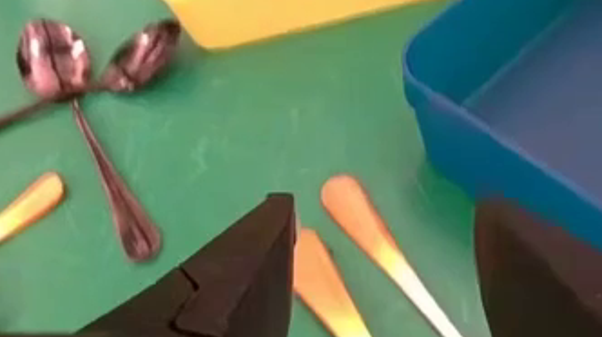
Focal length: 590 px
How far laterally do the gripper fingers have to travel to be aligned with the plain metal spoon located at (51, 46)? 0.162m to the left
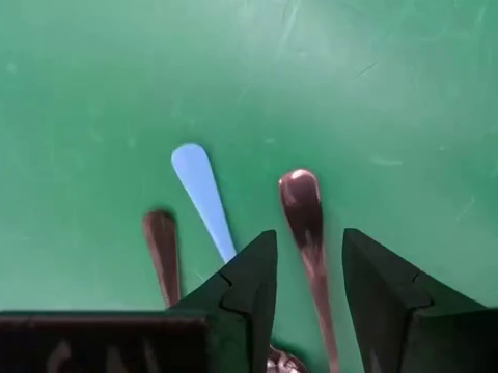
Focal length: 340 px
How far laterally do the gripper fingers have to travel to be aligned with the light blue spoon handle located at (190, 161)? 0.055m to the left
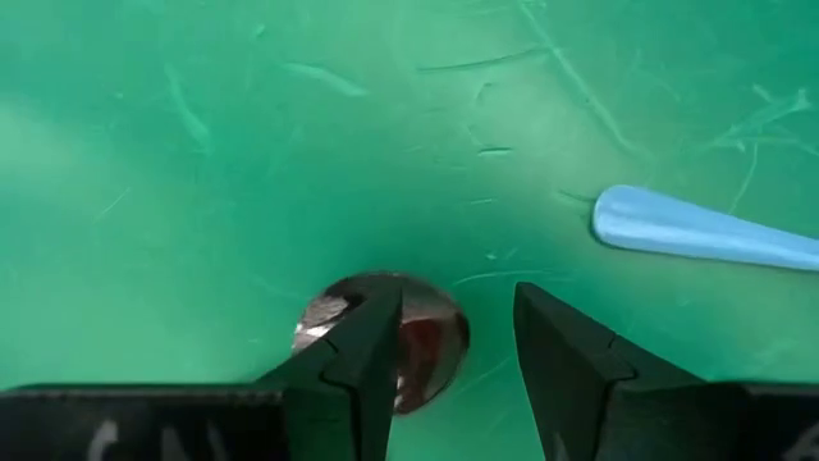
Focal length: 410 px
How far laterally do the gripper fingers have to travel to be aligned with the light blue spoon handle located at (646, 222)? 0.063m to the right
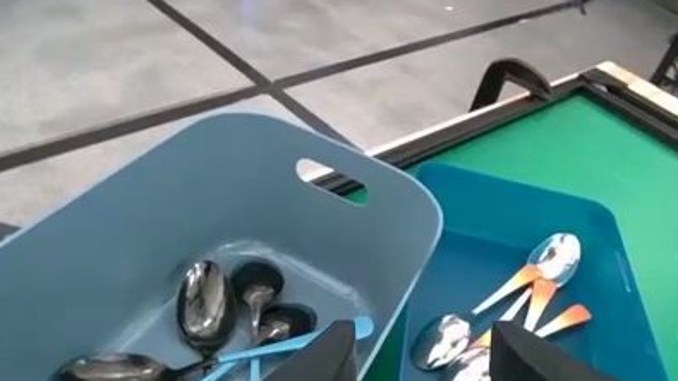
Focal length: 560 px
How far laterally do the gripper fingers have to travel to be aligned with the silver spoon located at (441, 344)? 0.042m to the right
